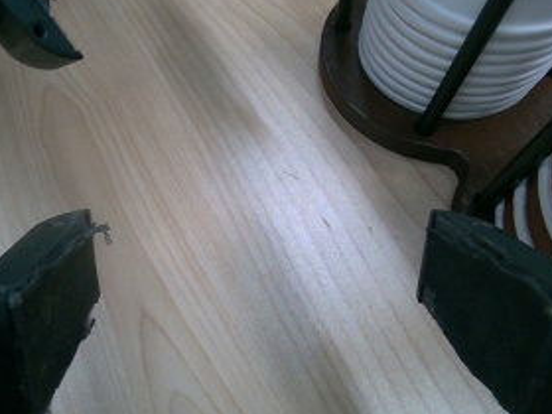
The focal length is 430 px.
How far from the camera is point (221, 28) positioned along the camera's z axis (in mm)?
220

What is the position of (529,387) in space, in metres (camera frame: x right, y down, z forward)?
(0.037, 0.027, 0.068)

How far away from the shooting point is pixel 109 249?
0.552 feet

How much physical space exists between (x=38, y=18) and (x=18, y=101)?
118 mm

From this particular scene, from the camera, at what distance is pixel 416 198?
7.18 inches

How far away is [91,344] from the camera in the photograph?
15.2 cm

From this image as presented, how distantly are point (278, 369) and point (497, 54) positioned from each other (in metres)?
0.129

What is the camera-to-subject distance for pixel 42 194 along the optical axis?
17.7cm

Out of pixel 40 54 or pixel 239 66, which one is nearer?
pixel 40 54

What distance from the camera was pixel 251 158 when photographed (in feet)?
0.617

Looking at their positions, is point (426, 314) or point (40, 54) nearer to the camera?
point (40, 54)

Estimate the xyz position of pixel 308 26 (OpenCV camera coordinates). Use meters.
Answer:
(0.016, -0.092, 0.222)

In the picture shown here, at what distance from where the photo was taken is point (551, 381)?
0.216ft

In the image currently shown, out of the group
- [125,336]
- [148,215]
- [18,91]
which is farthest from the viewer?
[18,91]

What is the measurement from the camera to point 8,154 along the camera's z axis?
0.608 feet

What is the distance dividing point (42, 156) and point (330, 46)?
0.466 ft

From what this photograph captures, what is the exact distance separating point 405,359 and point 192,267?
0.275ft

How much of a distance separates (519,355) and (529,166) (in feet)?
0.291

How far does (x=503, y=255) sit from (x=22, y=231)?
0.567 ft

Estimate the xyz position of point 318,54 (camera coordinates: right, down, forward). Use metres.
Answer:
(0.020, -0.075, 0.214)

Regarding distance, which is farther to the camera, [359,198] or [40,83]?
[40,83]

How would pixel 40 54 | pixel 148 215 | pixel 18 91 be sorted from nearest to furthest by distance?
pixel 40 54
pixel 148 215
pixel 18 91

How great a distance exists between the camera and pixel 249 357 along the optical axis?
153 mm
